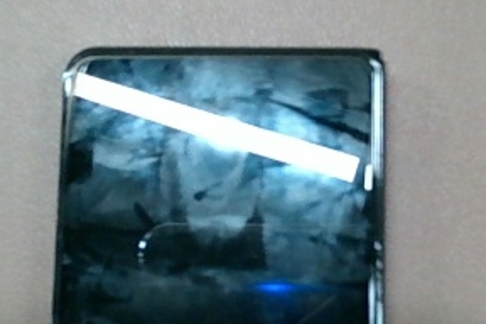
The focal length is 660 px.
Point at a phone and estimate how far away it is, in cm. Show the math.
Position in the image: (218, 311)
Edges: (54, 315), (381, 322)
Size in the image = √((381 - 54)² + (322 - 315)²) = 327 px
Physical size ≈ 7.1 cm
Distance = focal length × physical size / size in the image = 660 × 7.1 / 327 = 14.3 cm
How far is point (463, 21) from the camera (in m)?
0.16
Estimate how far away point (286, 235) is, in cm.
14.0
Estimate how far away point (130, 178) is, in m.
0.14
